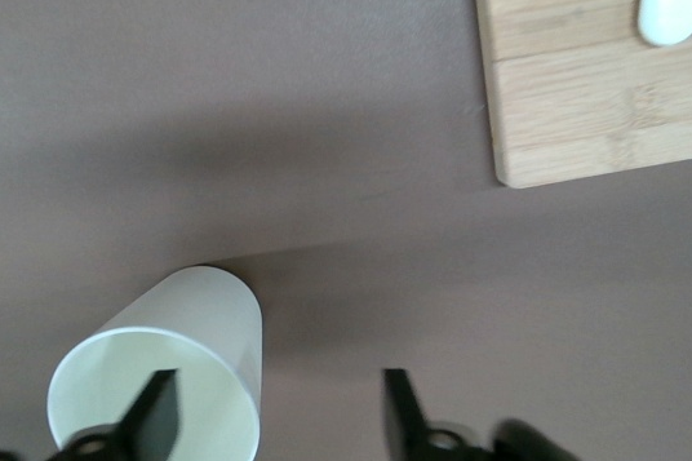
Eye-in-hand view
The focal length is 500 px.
(1) Estimate depth: the cup @ (196, 326).
Solution: Roughly 0.179 m.
(2) Which direction and how far sideways to align the fingertips with the cup @ (196, 326)?
Solution: 0.030 m left.
